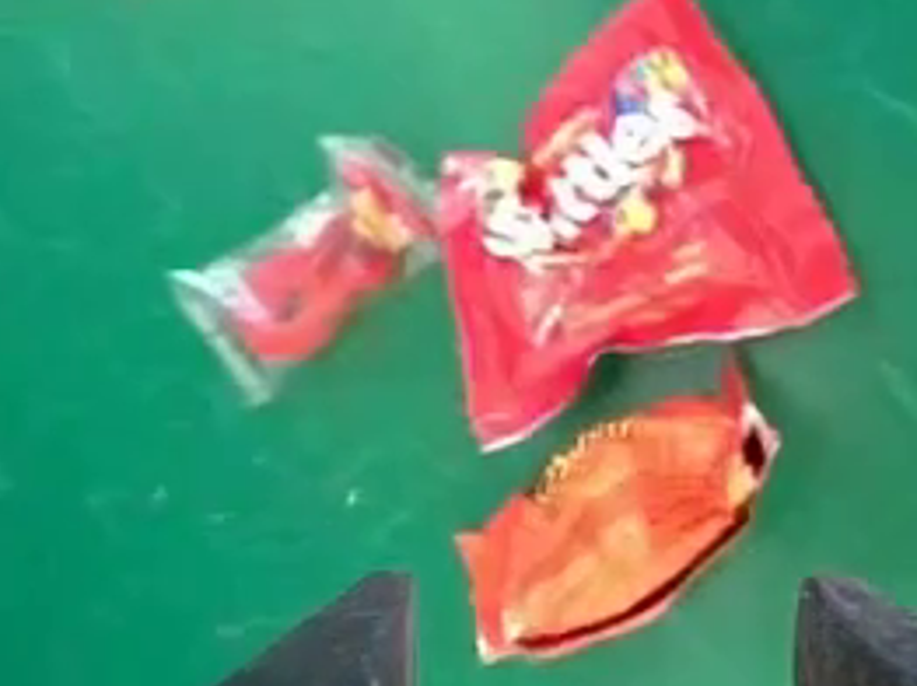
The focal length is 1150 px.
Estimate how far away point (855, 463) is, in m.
0.22
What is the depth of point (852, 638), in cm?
9.1
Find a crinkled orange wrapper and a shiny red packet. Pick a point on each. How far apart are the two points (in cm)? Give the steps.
Crinkled orange wrapper: at (596, 544), depth ≈ 22.7 cm
Shiny red packet: at (638, 239), depth ≈ 22.5 cm
Gap across the image ≈ 6.1 cm
Depth gap = 22.7 - 22.5 = 0.2 cm
Total distance = √(gap across the image² + depth gap²) = √(6.1² + 0.2²) = 6.1 cm
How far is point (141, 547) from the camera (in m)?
0.29
